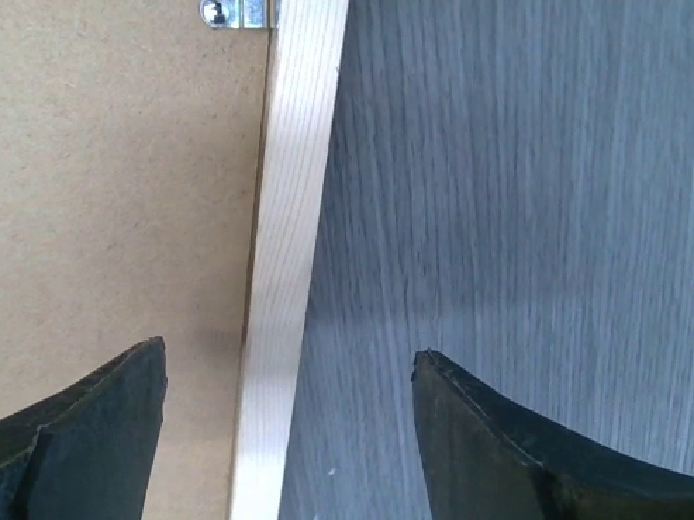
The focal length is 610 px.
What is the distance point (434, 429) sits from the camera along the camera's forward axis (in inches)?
4.92

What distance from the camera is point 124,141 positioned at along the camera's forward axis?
0.158 metres

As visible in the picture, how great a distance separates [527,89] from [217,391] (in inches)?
4.91

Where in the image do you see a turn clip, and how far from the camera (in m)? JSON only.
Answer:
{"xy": [238, 9], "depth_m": 0.148}

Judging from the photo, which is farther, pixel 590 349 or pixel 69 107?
pixel 590 349

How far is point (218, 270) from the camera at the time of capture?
6.83 inches

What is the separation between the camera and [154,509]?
7.65 inches

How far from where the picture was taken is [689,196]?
185 mm

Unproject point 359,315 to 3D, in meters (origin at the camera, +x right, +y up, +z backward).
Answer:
(0.003, -0.017, -0.186)

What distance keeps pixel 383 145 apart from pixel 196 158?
0.051m

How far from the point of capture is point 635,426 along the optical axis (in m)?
0.214

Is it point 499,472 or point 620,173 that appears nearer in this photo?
point 499,472

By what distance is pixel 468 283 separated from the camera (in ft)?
0.611

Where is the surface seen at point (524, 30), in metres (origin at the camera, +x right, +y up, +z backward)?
(0.045, 0.059, -0.163)

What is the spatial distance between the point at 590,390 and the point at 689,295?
0.138 feet

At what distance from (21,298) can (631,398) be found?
196 mm

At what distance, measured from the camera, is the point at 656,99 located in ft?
0.571

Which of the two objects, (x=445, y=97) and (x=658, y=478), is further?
(x=445, y=97)
